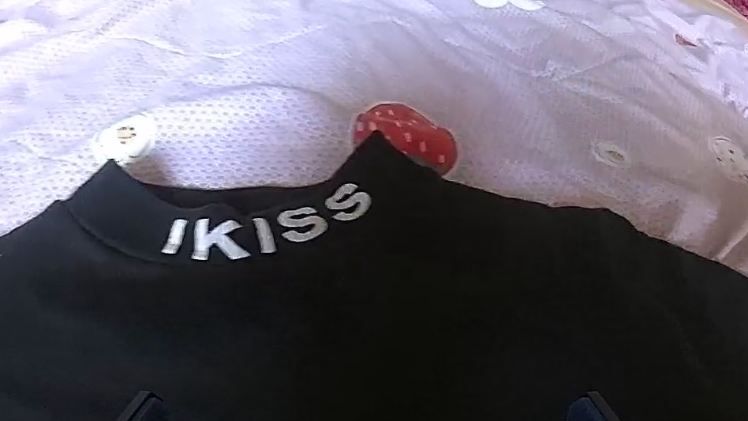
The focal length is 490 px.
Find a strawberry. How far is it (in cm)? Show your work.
Location: (402, 125)
Edge pixels: (357, 116), (457, 152)
Size in the image = √((457 - 357)² + (152 - 116)²) = 106 px
Real size ≈ 5.8 cm
Distance from the camera = focal length · real size / size in the image = 490 · 5.8 / 106 = 26.8 cm
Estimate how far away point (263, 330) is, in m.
0.177
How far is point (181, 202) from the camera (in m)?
0.214
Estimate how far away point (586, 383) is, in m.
0.176
